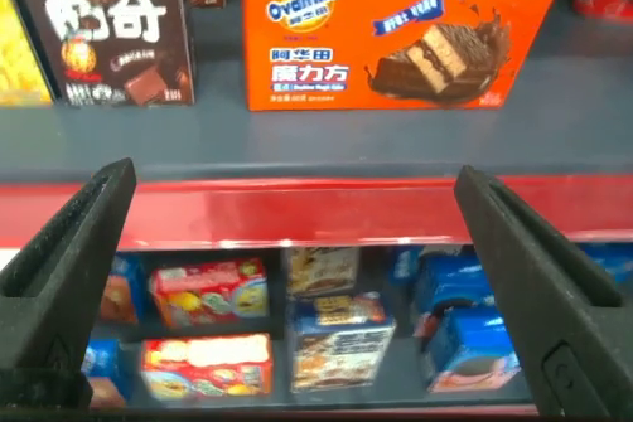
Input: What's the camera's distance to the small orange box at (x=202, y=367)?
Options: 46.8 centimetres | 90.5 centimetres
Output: 46.8 centimetres
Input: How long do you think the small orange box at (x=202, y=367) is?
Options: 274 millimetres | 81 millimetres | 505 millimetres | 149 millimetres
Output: 149 millimetres
